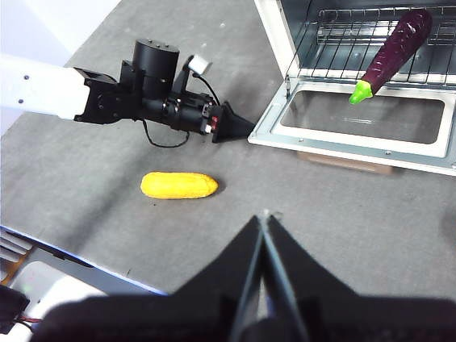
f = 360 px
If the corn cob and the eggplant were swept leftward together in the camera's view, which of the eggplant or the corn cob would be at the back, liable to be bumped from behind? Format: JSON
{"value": "the eggplant"}
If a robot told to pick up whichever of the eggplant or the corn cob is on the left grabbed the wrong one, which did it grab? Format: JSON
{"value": "the eggplant"}
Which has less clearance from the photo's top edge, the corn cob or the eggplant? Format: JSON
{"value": "the eggplant"}
